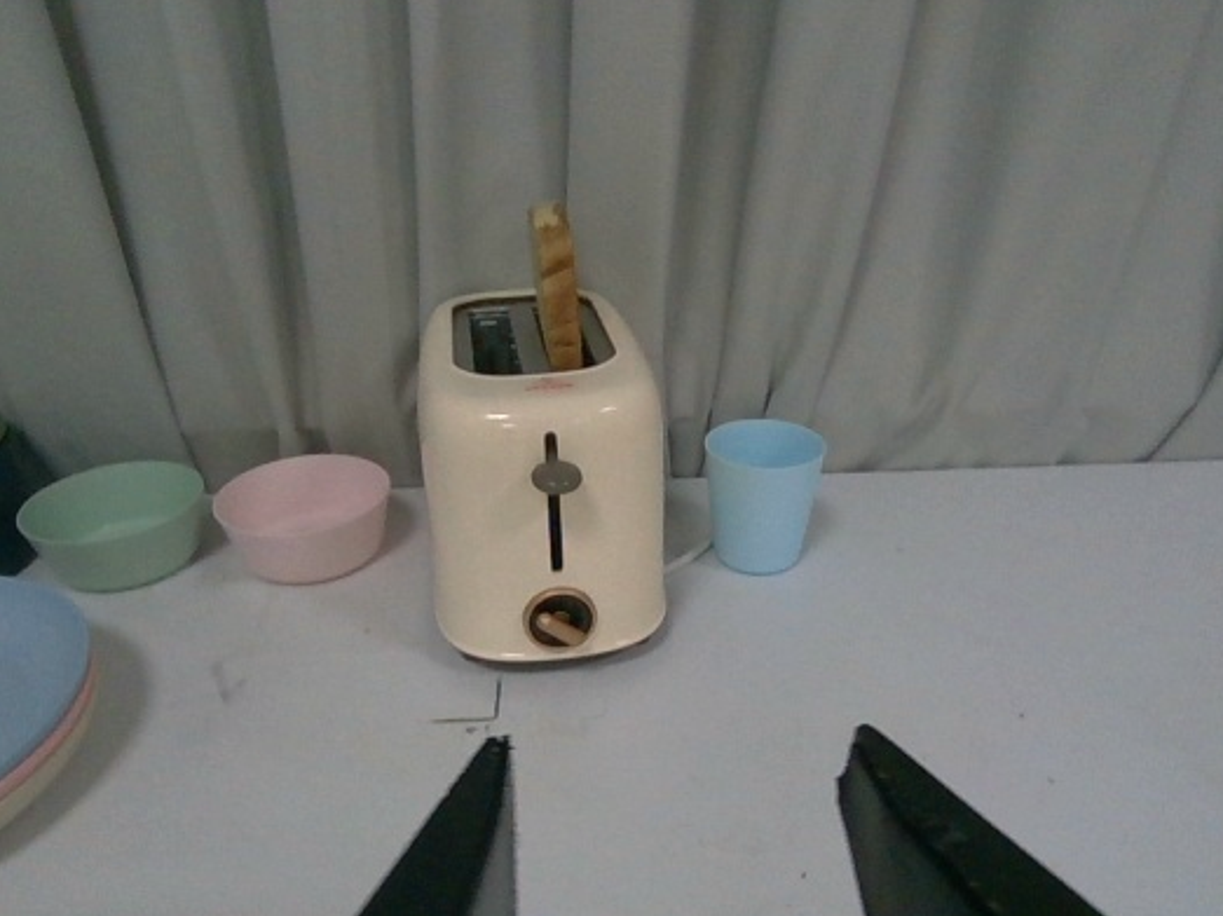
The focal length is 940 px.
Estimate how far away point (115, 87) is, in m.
0.555
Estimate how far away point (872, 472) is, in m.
0.736
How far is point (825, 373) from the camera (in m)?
0.676
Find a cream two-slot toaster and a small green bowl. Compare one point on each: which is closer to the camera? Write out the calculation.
Cream two-slot toaster: pixel (542, 458), depth ≈ 46.1 cm
Small green bowl: pixel (134, 507), depth ≈ 67.6 cm
Compare the depths: 46.1 < 67.6
Closer: cream two-slot toaster
